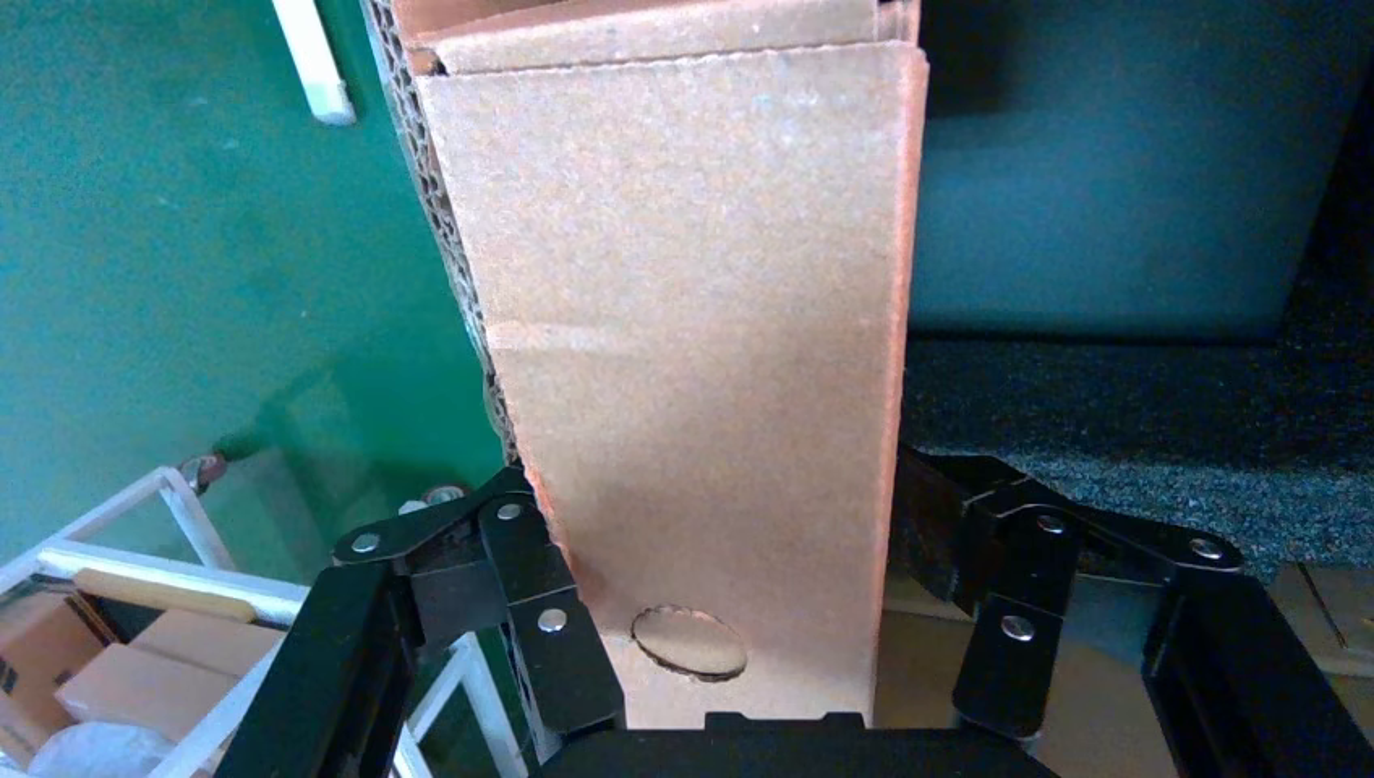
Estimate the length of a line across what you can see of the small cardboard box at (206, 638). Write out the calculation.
Actual span ≈ 7.4 cm
Opposite edges: (201, 666), (211, 616)
Apparent span = √((211 - 201)² + (666 - 616)²) = 51 px
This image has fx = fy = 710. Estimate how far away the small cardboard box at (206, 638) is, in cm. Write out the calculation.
Distance = focal length × actual span / apparent span = 710 × 7.4 / 51 = 103.0 cm
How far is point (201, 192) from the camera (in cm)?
92.6
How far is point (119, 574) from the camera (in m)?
1.055
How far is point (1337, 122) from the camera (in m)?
0.288
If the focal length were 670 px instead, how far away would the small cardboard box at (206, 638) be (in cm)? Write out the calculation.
Distance = focal length × actual span / apparent span = 670 × 7.4 / 51 = 97.2 cm
